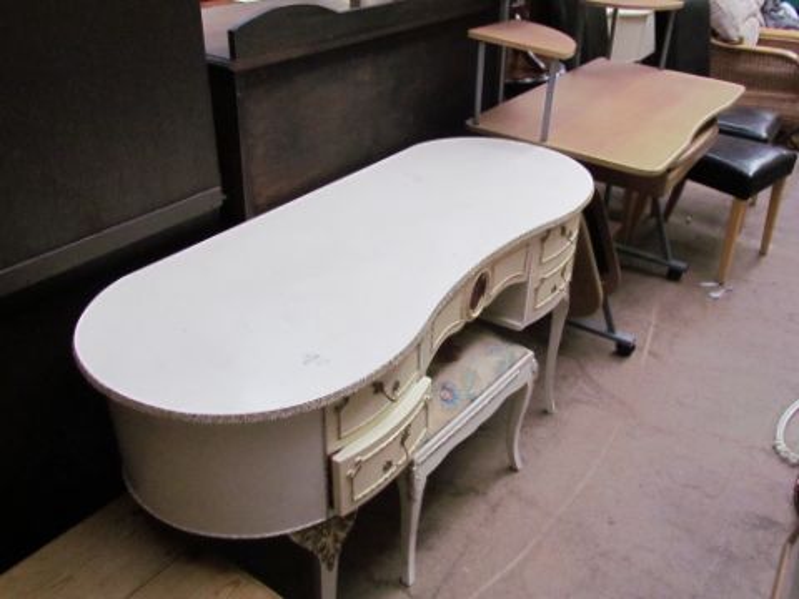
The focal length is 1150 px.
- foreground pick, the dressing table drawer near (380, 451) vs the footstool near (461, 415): The dressing table drawer.
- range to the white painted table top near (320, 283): 1.96 meters.
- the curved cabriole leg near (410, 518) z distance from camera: 2.18 meters.
